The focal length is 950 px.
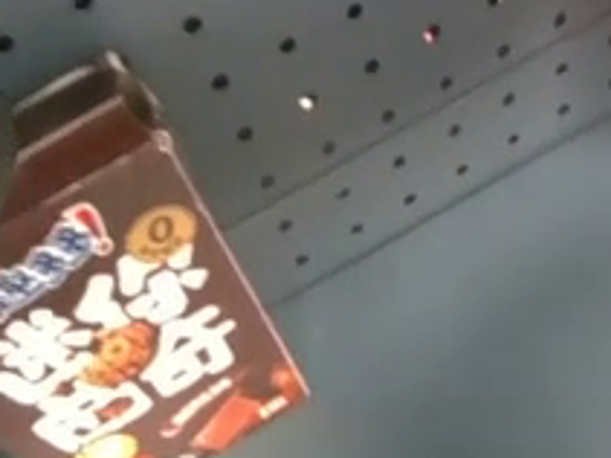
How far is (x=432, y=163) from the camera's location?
38.8 cm

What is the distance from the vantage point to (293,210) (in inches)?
14.71

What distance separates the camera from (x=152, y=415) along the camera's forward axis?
338mm

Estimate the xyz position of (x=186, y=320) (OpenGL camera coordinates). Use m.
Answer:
(-0.038, -0.029, -0.314)

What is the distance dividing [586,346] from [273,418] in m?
0.12

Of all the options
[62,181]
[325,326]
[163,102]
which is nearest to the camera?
[62,181]

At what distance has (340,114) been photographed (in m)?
0.35

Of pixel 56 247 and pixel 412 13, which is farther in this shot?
pixel 412 13

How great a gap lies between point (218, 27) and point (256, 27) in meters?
0.01

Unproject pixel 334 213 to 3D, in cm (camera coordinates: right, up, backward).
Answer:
(1.2, 0.7, -38.4)

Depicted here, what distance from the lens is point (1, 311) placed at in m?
0.27

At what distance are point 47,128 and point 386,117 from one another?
14.4cm

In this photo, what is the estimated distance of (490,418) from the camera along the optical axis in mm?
349

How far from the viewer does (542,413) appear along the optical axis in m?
0.34

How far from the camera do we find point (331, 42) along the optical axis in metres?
0.33

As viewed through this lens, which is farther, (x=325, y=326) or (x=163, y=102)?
(x=325, y=326)

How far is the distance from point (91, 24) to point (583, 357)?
0.21 m
